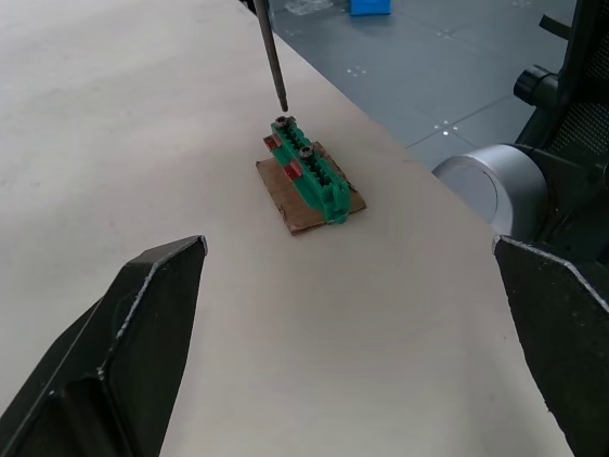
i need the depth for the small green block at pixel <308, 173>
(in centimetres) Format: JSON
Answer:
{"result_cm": 15.0}
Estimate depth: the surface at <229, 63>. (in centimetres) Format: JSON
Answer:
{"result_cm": 23.8}
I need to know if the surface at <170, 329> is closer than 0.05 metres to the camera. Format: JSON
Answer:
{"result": false}
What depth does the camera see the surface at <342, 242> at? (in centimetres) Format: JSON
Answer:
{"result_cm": 14.8}
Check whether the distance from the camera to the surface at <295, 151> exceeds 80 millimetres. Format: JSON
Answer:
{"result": true}
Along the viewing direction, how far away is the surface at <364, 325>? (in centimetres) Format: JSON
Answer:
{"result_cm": 12.6}
